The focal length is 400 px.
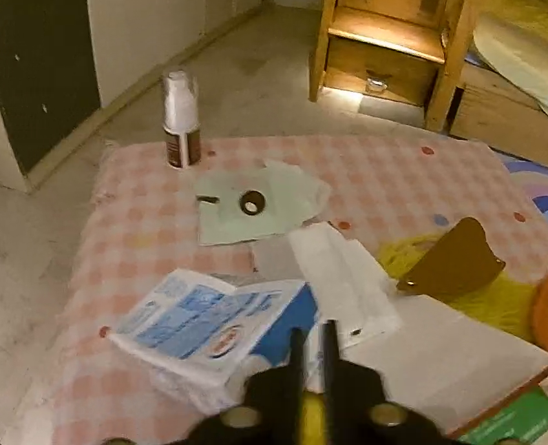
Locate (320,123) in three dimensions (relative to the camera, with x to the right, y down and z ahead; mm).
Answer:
(150, -333, 1297)

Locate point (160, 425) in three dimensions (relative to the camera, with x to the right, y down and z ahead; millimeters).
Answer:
(-68, 116, 203)

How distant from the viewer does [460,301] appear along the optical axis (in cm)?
25.6

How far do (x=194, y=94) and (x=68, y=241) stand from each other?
0.692 meters

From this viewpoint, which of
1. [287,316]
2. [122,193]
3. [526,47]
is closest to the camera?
[287,316]

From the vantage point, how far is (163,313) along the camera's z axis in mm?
204

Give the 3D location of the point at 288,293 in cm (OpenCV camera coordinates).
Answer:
(0.6, 3.1, 17.4)

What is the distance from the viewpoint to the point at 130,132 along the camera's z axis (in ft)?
3.931

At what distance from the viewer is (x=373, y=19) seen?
53.92 inches

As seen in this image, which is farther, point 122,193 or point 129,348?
point 122,193

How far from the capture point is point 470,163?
1.384 feet

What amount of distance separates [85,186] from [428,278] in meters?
0.988

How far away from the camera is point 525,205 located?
14.77 inches

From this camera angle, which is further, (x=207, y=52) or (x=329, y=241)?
(x=207, y=52)

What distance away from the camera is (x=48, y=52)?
87.0cm

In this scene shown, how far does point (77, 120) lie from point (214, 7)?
0.995 m

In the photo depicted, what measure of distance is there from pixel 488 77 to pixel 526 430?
125.5 centimetres

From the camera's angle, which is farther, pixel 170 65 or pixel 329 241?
pixel 170 65

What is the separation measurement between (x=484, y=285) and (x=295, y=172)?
18.8 centimetres

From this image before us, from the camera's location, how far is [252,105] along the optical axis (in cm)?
135.7

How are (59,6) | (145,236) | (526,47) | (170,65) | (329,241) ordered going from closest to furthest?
1. (329,241)
2. (145,236)
3. (59,6)
4. (526,47)
5. (170,65)

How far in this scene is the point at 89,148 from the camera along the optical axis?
3.716ft

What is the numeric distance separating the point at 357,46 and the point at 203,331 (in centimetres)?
139.6
